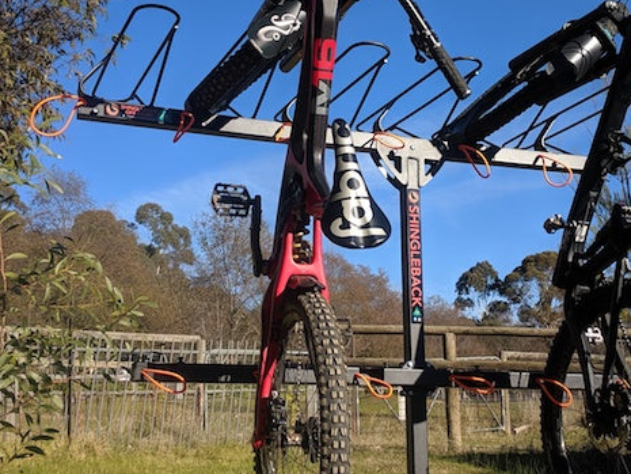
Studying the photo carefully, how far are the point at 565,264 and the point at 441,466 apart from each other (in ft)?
18.8

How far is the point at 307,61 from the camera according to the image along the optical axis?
9.43 ft

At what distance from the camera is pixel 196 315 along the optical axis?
1177 inches

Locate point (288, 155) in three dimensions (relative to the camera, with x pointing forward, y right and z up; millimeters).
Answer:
(3069, -109, 332)

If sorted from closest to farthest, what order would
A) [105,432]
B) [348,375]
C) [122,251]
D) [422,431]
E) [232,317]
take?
1. [348,375]
2. [422,431]
3. [105,432]
4. [232,317]
5. [122,251]

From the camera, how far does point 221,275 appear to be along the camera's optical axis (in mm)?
24200

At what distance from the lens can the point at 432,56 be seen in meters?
2.84

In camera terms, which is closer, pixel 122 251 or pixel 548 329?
pixel 548 329

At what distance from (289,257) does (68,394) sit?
7.75 meters

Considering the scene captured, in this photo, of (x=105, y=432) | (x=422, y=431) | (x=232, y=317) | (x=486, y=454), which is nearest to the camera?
(x=422, y=431)

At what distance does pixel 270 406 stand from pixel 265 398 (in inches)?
1.8

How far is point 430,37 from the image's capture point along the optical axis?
9.42 feet

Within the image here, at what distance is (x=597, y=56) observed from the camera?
3051 millimetres

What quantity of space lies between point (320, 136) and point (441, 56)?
558 mm

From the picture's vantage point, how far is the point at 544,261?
28.3 metres

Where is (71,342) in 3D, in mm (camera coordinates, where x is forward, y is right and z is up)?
(5010, -1610, -701)

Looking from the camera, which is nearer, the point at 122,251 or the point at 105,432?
the point at 105,432

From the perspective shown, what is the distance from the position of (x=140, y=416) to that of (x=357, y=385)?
8897mm

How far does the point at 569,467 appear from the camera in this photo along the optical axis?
118 inches

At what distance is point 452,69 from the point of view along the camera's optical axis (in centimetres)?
284

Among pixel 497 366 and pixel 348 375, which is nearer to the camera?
pixel 348 375

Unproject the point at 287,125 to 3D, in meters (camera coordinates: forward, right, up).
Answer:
(4.16, -0.15, 0.62)

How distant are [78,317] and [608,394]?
11.8 ft
